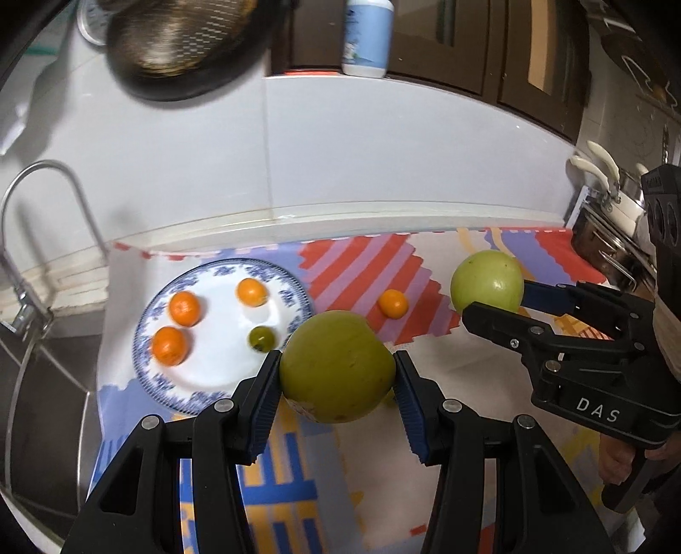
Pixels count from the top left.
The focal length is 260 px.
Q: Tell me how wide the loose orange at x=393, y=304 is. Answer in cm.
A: Approximately 3.4 cm.
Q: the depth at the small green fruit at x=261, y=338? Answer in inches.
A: I'd estimate 9.4 in.
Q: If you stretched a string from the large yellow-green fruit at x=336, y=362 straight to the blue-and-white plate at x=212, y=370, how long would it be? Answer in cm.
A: About 19.5 cm apart.
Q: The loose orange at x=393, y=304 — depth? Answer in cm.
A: I'd say 28.1 cm.
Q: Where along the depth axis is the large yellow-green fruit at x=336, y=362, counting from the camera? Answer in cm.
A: Maybe 9.1 cm.
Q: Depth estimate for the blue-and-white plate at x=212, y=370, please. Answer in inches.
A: About 9.1 in.
